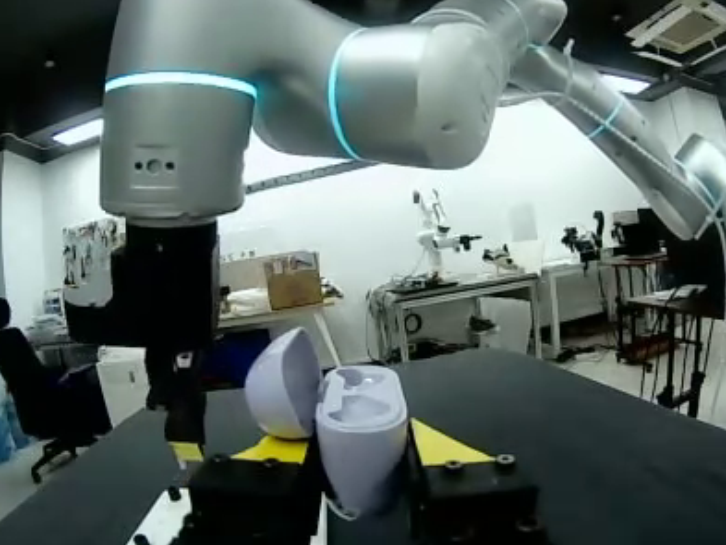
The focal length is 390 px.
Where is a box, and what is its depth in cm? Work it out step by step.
Pixel: (290, 272)
Opposite edges: (266, 283), (319, 276)
Apparent size = √((319 − 266)² + (283 − 276)²) = 53 px
Physical size ≈ 34.7 cm
Depth = focal length × physical size / apparent size = 390 × 34.7 / 53 = 255.3 cm
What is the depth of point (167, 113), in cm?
16.7
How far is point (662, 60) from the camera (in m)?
2.47
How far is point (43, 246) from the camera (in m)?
2.86
